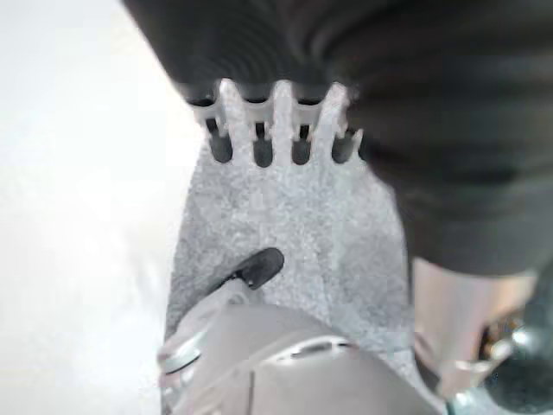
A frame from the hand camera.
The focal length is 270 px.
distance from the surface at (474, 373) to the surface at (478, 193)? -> 7.0 centimetres
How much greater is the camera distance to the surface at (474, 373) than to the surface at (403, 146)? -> 3.6 centimetres
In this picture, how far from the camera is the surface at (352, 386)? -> 8.7 centimetres
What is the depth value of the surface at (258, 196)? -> 61.0 centimetres
